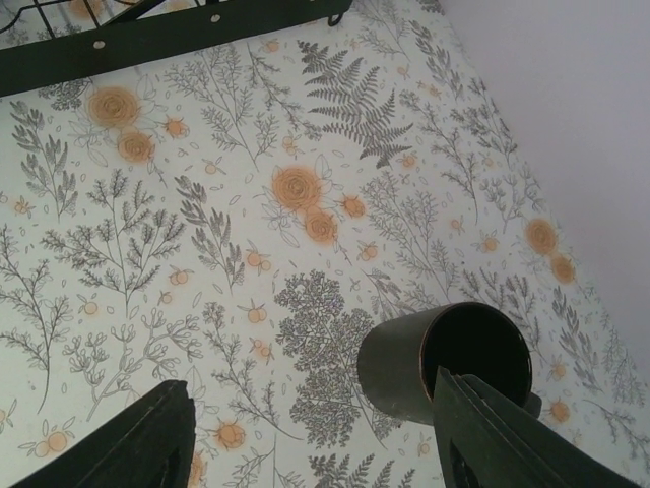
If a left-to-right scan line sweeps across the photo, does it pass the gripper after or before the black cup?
before
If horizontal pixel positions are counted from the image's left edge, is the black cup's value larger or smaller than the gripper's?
larger
